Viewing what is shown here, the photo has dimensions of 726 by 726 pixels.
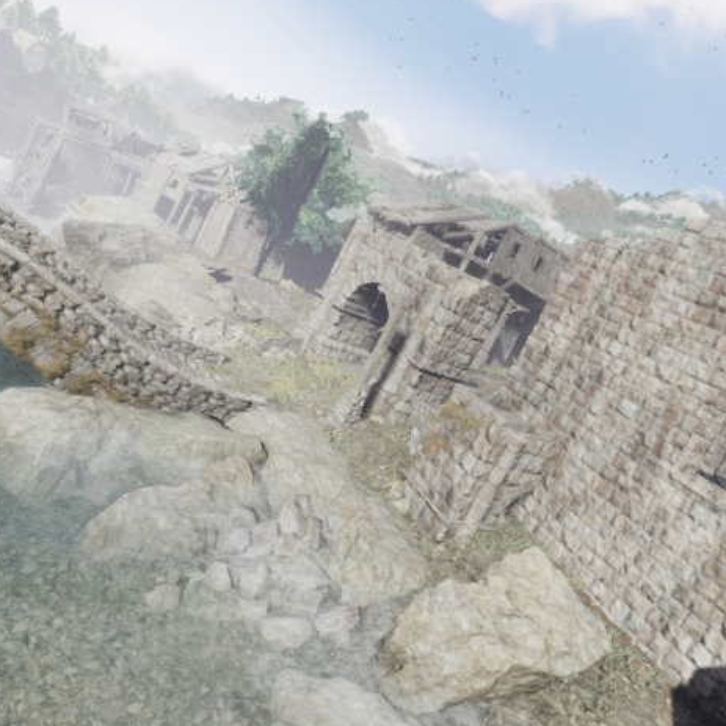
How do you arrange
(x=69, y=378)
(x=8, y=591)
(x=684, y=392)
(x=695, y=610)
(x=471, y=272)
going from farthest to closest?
1. (x=471, y=272)
2. (x=69, y=378)
3. (x=684, y=392)
4. (x=695, y=610)
5. (x=8, y=591)

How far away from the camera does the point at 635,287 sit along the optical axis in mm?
13057

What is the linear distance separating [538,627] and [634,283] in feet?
29.8

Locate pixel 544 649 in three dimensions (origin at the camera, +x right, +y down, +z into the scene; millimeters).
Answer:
(3271, 5062, 9033)

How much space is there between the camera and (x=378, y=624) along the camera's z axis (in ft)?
34.9

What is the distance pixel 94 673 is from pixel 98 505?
4.08 m

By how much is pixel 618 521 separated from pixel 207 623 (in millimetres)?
9517

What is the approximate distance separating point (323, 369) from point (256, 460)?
7.20m

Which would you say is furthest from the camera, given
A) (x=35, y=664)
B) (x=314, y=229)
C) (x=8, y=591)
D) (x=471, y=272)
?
(x=314, y=229)

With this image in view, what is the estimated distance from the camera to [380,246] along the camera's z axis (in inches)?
825

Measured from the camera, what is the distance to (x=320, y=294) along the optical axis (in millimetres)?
22889

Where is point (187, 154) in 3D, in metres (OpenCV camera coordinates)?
(-19.43, -23.55, 56.61)

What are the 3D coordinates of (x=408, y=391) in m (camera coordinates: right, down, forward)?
(1.73, 0.97, 18.25)

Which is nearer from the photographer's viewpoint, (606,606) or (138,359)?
(606,606)

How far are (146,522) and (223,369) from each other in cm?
835

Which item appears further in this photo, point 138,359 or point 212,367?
point 212,367

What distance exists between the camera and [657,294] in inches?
495

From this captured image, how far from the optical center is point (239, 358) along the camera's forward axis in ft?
67.5

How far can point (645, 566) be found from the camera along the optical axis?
11.6 m

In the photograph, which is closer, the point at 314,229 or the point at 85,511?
the point at 85,511

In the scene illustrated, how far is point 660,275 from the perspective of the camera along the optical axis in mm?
12606

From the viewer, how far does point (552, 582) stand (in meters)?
10.0

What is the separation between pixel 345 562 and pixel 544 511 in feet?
19.3
